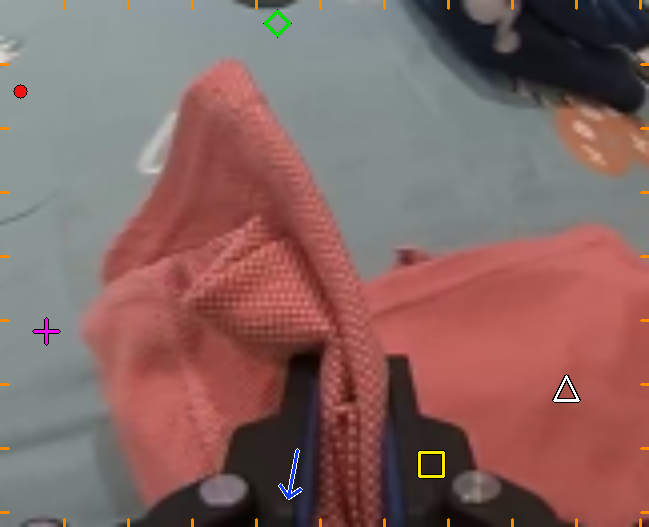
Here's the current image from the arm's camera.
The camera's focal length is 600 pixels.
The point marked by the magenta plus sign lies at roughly 22.3 centimeters from the camera.
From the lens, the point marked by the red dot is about 29.8 centimeters away.
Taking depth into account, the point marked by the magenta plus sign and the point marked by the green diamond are 26.7 centimeters apart.
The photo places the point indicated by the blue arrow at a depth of 7.8 centimeters.
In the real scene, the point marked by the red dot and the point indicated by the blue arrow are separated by 30.6 centimeters, point to point.
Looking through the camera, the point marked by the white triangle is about 25.3 centimeters away.
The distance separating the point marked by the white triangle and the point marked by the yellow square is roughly 19.5 centimeters.
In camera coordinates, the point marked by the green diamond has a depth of 38.8 centimeters.
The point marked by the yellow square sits 8.5 centimeters from the camera.
